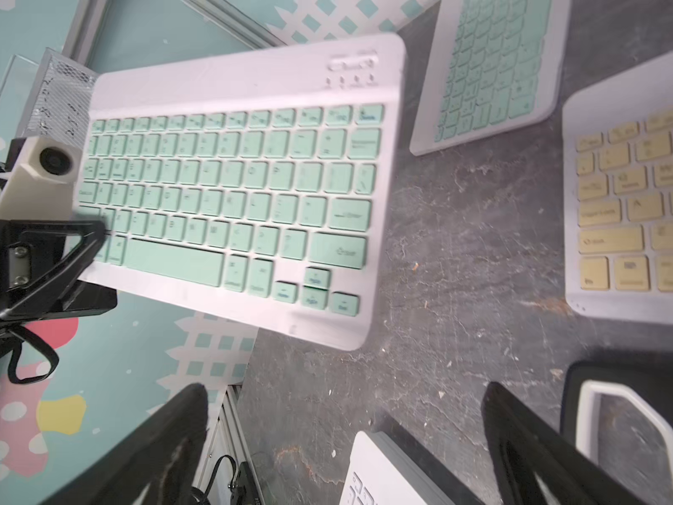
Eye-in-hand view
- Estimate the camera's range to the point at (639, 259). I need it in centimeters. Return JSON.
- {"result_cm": 15.9}
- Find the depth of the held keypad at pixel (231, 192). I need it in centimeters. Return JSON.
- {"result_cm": 16.8}
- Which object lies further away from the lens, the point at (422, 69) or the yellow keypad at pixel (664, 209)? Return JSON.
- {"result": "point at (422, 69)"}
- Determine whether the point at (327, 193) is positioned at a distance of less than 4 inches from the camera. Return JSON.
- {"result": false}
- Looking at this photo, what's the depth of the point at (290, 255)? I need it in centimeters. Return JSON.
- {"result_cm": 14.8}
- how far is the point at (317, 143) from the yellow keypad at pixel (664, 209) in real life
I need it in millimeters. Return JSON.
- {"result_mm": 201}
